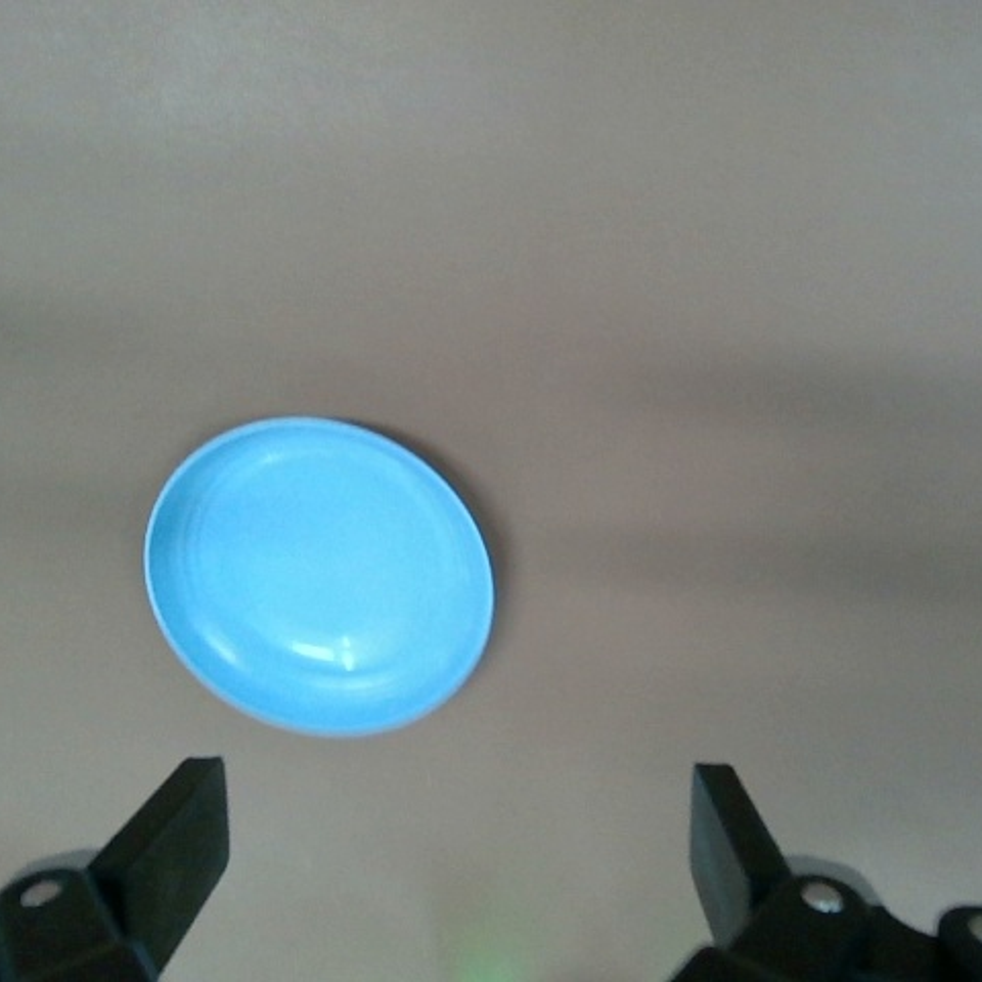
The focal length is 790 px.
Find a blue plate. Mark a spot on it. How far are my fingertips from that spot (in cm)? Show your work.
Where the fingertips would meet: pixel (466, 782), depth ≈ 16.4 cm
Blue plate: pixel (320, 584), depth ≈ 46.6 cm
Ahead = object depth − fingertip depth = 46.6 − 16.4 = 30.2 cm
Right of the fingertips ≈ -10.6 cm
Down from the fingertips ≈ -0.7 cm
Straight-line distance = √(ahead² + right² + down²) = √(30.2² + (-10.6)² + (-0.7)²) = 32.0 cm
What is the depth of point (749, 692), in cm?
48.4
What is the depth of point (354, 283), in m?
0.405
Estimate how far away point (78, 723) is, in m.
0.515
